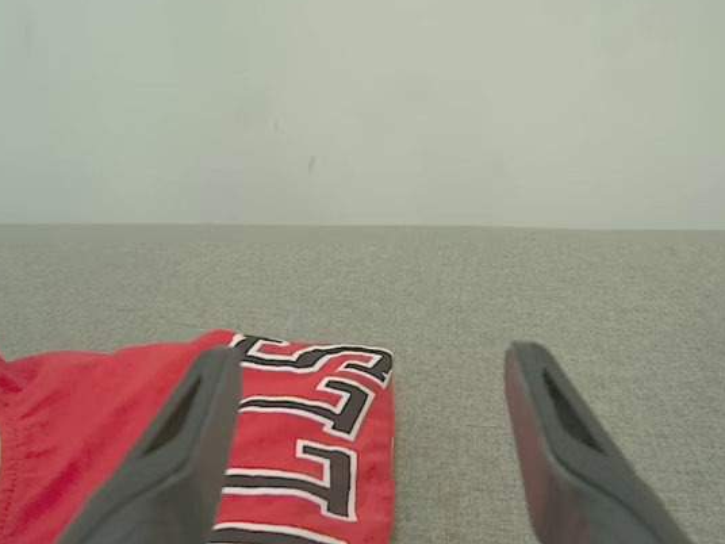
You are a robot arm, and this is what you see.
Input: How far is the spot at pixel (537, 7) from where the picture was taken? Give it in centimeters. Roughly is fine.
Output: 60 cm
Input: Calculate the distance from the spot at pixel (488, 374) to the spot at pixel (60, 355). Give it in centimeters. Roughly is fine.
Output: 19 cm
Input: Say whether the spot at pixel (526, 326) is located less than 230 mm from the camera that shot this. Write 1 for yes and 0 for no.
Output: 0
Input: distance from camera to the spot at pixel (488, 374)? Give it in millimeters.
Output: 304 mm
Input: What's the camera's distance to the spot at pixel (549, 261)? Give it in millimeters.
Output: 423 mm
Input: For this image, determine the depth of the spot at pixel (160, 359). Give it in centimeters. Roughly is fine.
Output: 26 cm
